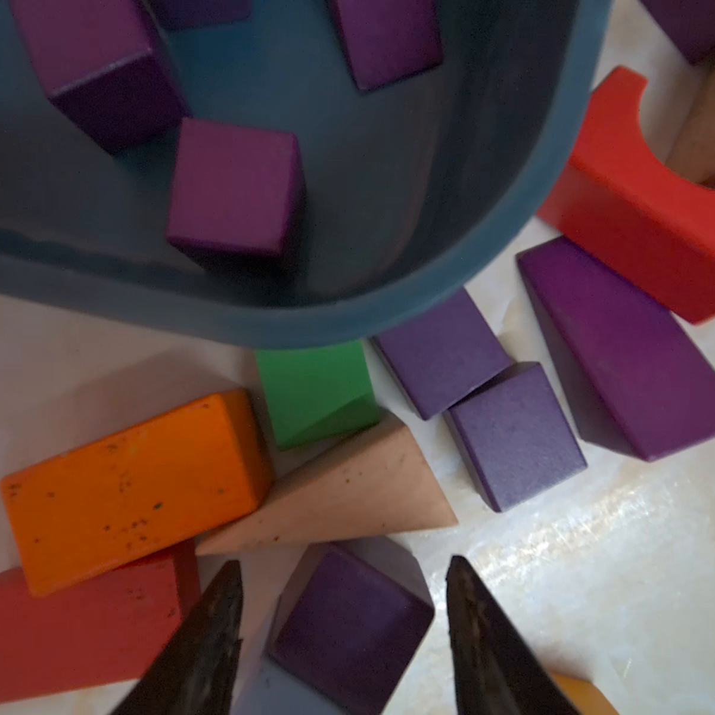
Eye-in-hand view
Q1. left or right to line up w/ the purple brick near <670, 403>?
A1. Right

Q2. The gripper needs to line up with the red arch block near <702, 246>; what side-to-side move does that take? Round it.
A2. 8 cm right

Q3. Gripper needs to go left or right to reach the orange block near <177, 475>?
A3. Left

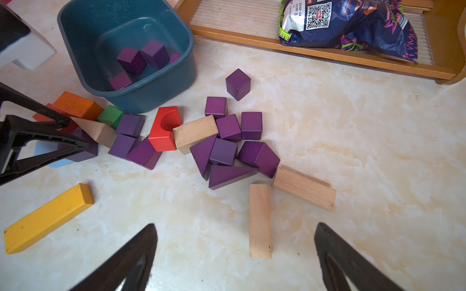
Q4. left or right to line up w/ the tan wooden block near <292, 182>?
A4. Right

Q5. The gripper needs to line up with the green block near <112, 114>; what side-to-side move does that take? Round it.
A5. 19 cm left

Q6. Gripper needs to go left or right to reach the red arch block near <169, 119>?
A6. Left

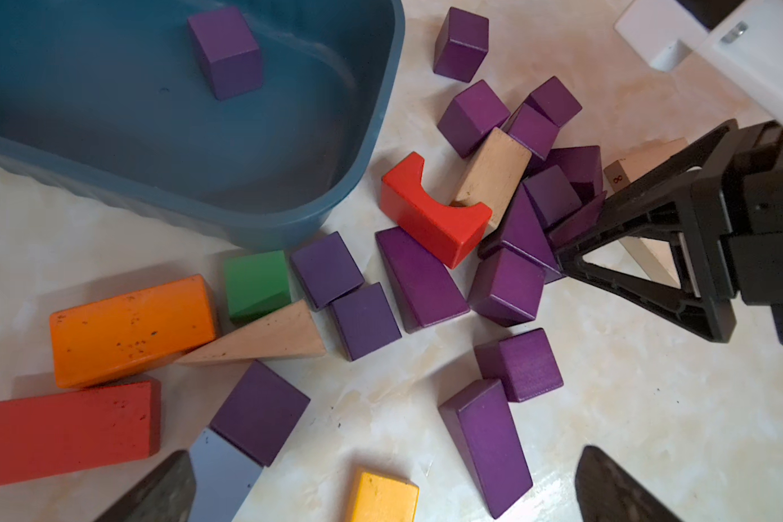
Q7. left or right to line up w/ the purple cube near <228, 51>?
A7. Left

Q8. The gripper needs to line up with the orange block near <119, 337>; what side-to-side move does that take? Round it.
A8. 11 cm left

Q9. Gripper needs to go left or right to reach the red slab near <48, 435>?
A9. Left

